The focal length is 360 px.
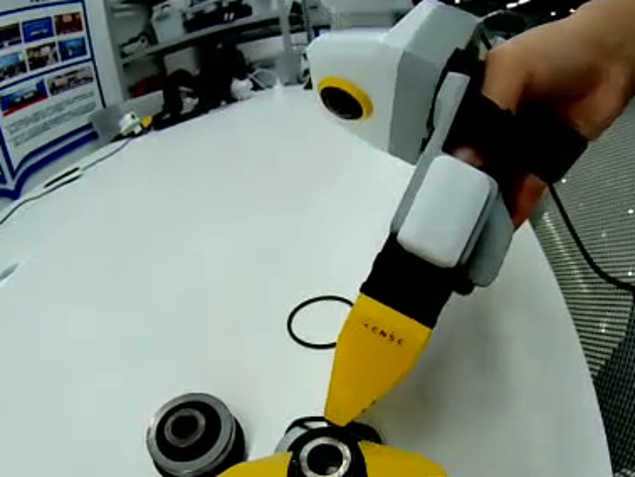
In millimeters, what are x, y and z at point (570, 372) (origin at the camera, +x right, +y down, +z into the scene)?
(132, 64, 141)

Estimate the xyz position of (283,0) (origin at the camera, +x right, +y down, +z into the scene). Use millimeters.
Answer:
(-209, -1487, 1849)

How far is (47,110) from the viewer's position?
171.1cm

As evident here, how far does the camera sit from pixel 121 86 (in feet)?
7.447

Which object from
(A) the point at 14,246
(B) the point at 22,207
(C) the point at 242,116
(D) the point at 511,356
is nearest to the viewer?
(D) the point at 511,356

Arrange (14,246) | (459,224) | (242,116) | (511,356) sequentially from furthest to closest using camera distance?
(242,116) → (14,246) → (511,356) → (459,224)

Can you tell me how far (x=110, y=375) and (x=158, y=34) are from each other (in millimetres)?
2761

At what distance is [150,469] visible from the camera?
126 mm

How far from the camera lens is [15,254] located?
1.294 feet

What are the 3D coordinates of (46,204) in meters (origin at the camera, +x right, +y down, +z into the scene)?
(-0.580, -0.097, 0.604)

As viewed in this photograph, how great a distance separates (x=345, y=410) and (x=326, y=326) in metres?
0.091

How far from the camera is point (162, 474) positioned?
115mm

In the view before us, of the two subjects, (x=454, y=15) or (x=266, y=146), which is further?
(x=266, y=146)

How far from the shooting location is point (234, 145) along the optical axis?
62.5cm

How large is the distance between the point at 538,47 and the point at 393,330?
124 millimetres

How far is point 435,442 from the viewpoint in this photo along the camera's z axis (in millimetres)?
126

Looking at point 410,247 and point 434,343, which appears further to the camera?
point 434,343

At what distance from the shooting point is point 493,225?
109 millimetres

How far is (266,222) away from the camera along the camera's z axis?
324 millimetres

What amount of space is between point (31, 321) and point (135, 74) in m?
2.800

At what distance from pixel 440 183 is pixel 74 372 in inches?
9.40

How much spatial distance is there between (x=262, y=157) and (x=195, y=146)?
246mm

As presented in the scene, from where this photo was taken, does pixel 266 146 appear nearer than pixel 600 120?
No
